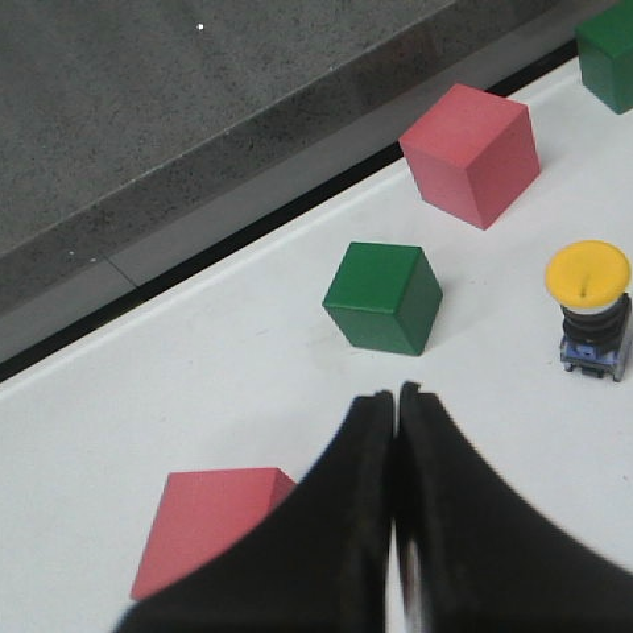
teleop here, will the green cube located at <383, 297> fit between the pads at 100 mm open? Yes
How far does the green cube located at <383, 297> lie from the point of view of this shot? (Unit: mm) About 359 mm
